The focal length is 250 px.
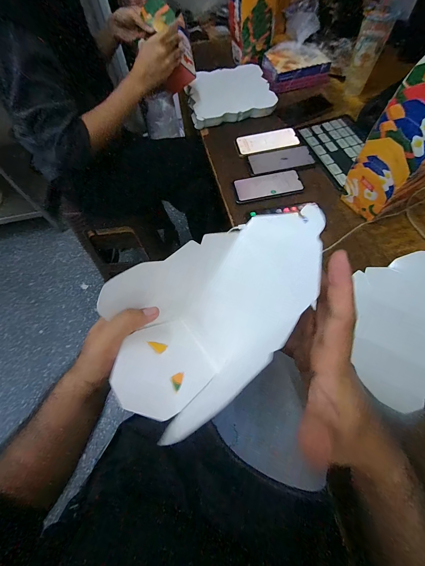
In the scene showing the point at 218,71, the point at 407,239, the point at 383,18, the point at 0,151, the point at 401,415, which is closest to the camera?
the point at 401,415

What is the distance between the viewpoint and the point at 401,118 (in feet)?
1.24

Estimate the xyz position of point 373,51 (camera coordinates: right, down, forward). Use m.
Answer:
(0.420, -0.603, 0.647)

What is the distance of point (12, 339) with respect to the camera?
130.9cm

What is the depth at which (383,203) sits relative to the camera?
0.48 meters

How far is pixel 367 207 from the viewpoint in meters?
0.52

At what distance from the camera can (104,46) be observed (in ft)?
2.12

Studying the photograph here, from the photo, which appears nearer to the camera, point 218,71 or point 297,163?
point 297,163

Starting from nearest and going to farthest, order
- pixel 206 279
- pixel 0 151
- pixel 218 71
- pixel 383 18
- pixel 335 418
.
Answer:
pixel 335 418
pixel 206 279
pixel 383 18
pixel 218 71
pixel 0 151

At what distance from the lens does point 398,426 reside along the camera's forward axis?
14.15 inches

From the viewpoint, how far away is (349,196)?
1.791 feet

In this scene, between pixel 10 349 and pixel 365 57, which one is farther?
pixel 10 349

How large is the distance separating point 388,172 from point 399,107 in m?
0.10

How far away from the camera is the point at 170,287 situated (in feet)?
0.90

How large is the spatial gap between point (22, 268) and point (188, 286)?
1.61 meters

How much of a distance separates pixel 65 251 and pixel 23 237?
0.24 m

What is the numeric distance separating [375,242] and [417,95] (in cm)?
25.4

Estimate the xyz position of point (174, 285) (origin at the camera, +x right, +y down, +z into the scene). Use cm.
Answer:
(-4.2, 0.3, 27.6)

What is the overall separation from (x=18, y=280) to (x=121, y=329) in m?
1.57

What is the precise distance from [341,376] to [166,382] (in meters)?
0.18

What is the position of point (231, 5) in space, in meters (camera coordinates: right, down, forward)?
(0.054, -0.802, 0.716)

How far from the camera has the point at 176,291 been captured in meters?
0.28

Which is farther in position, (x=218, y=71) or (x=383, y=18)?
(x=218, y=71)
